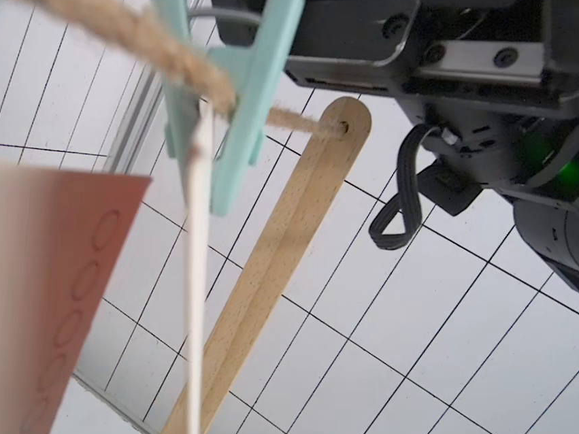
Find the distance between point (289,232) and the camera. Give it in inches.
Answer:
10.8 in
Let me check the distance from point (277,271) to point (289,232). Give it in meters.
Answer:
0.023 m
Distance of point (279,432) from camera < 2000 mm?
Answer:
Yes
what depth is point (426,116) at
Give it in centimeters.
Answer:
20.6 cm
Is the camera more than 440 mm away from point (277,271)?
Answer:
No
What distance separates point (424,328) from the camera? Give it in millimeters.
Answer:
609 mm
